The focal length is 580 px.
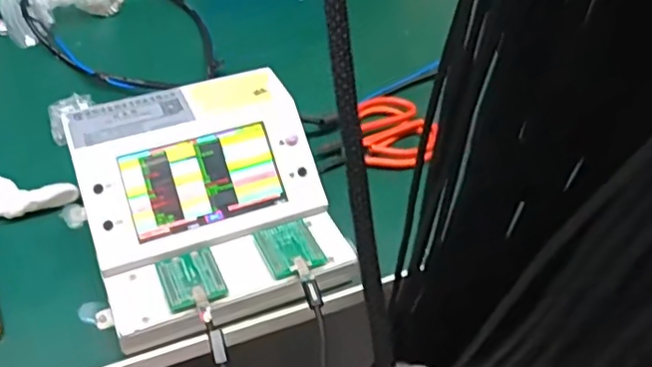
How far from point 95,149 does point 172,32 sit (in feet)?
1.104

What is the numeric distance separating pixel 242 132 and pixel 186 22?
12.43 inches

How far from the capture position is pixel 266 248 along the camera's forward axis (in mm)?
407

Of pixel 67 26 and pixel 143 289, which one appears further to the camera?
pixel 67 26

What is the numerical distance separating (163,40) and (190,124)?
0.311m

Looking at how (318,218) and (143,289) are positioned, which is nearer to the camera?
(143,289)

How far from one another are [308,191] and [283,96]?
3.01 inches

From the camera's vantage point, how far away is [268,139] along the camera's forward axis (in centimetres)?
43.3

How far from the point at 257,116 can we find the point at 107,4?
0.335 metres

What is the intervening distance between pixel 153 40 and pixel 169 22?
3.0 centimetres

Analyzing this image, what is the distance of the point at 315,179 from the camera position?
1.435 ft

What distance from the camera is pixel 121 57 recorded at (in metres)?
0.667

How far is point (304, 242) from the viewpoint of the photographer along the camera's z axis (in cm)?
41.4

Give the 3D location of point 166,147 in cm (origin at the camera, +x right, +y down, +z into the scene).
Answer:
(-11.4, -2.6, 40.6)

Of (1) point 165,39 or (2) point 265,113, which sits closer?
(2) point 265,113

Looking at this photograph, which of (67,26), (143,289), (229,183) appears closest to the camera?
(143,289)

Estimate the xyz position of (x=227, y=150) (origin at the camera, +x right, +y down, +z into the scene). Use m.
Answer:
(-0.073, -0.025, 0.422)

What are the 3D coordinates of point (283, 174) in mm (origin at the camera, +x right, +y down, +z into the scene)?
(-33, -7, 432)

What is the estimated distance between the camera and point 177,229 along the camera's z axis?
1.306ft

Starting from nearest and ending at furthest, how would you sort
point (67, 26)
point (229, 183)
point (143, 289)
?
point (143, 289)
point (229, 183)
point (67, 26)

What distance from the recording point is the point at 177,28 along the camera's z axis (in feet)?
2.238

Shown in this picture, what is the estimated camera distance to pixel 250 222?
418 mm

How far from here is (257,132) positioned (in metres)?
0.431
